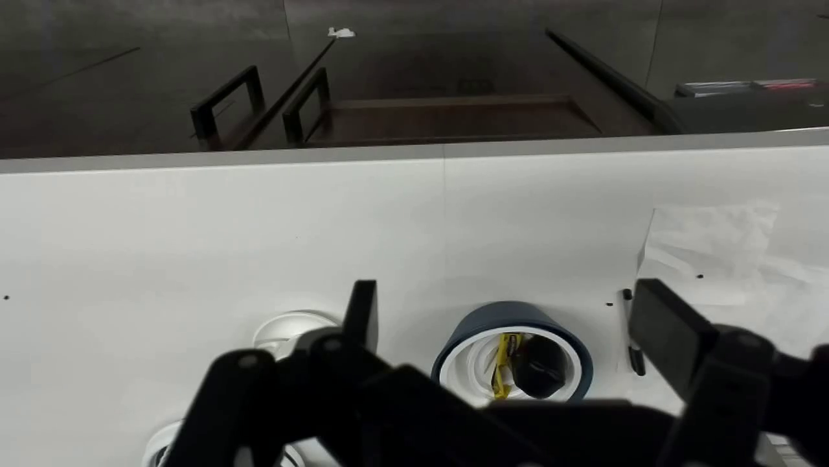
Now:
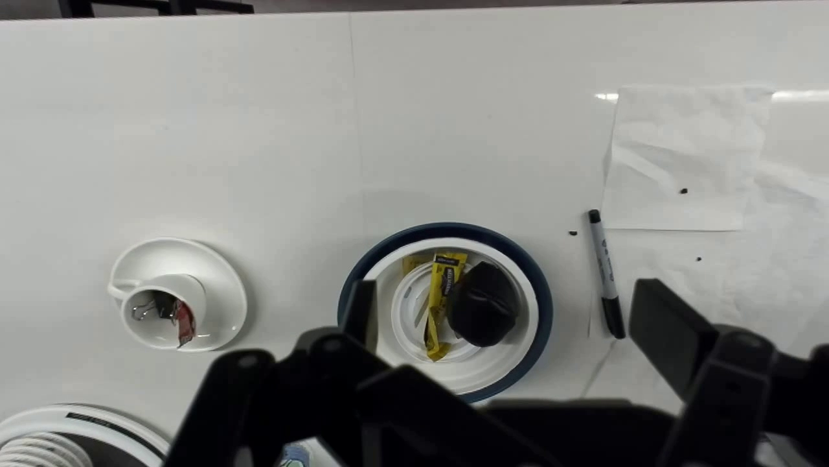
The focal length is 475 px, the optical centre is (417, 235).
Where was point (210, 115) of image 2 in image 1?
[330, 229]
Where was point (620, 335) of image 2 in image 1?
[642, 372]
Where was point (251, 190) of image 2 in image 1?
[359, 278]
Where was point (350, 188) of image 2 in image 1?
[436, 276]
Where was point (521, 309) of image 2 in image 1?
[568, 370]
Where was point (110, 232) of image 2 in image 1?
[249, 306]
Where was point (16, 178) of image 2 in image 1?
[180, 271]
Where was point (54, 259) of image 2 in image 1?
[205, 323]
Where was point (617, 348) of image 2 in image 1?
[639, 381]
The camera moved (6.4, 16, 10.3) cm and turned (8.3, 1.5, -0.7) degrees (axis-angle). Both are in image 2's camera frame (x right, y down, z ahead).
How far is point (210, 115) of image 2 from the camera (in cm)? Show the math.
Same point in image 1: (330, 229)
Lens distortion: small
With the camera's turn undone = (330, 229) rotated by (-8.3, -1.5, 0.7) degrees = (316, 297)
Shift in y = 297 − 115 = 182 px
Pixels from centre = 297 − 235 = 62 px
Depth = (focal length × move down − pixels from centre × move ahead) / shift = (475 × 16 − 62 × 10.3) / 182 = (7600 − 638.6) / 182 = 6961.4 / 182 = 38.2 cm
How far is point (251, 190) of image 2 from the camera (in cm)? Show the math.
Same point in image 1: (359, 278)
Lens distortion: small
With the camera's turn undone = (359, 278) rotated by (-8.3, -1.5, 0.7) degrees = (344, 348)
Shift in y = 348 − 190 = 158 px
Pixels from centre = 348 − 235 = 113 px
Depth = (focal length × move down − pixels from centre × move ahead) / shift = (475 × 16 − 113 × 10.3) / 158 = (7600 − 1163.9) / 158 = 6436.1 / 158 = 40.7 cm
